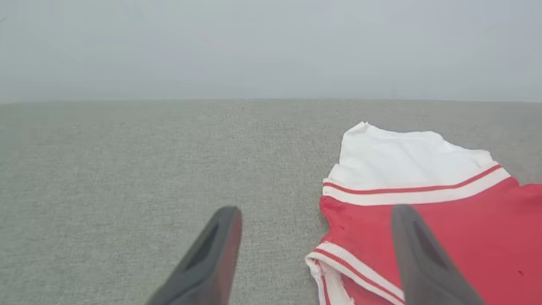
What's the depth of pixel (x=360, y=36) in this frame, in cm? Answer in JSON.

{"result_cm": 60.7}

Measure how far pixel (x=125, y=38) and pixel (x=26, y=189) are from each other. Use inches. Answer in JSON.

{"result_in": 13.2}

